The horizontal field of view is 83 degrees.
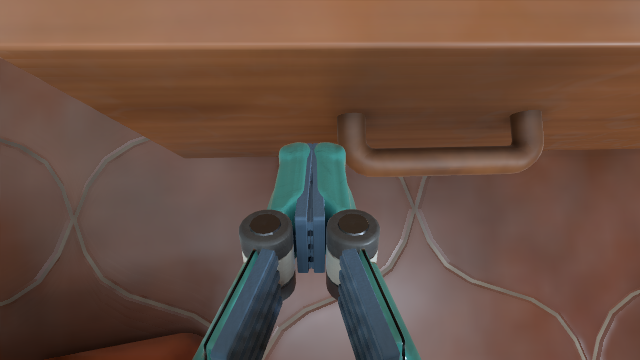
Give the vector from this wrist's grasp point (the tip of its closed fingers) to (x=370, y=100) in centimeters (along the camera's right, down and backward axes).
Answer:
(2.7, -4.1, -3.9)

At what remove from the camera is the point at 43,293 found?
379 millimetres

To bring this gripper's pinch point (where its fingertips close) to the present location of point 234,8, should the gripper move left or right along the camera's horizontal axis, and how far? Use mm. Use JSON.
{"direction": "left", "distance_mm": 25}

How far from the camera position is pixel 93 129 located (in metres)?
0.40

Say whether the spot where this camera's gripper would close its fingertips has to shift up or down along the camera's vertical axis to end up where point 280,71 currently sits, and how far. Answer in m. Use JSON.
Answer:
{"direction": "up", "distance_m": 0.044}

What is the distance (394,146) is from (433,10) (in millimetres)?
170

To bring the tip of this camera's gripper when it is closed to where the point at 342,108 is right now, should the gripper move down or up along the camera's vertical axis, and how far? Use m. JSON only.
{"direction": "up", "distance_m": 0.040}

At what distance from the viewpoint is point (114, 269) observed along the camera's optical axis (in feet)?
1.26

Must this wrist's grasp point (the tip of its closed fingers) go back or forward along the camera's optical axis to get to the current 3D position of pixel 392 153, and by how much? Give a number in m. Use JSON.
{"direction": "forward", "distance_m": 0.058}

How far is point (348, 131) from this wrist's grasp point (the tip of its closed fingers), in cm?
6.7

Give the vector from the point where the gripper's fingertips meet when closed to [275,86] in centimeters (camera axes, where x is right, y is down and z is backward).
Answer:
(-1.6, -4.3, -1.7)

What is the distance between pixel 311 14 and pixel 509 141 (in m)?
0.22

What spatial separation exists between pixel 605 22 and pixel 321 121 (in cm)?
13.0

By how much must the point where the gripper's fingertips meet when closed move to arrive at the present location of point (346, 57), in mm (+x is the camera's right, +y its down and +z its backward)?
(12, -46, 8)

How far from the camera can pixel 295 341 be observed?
1.271 ft

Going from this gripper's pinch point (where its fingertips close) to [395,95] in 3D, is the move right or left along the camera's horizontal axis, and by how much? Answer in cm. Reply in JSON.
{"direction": "right", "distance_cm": 3.8}

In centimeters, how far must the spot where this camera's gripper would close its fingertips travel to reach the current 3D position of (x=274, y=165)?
27.6

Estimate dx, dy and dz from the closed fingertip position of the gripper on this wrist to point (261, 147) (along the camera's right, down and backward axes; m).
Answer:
(-0.041, -0.028, -0.140)

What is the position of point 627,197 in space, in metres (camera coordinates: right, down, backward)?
(0.358, 0.020, -0.426)

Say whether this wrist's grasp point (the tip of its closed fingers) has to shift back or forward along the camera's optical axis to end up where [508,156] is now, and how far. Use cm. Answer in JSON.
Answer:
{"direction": "forward", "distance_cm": 6.0}
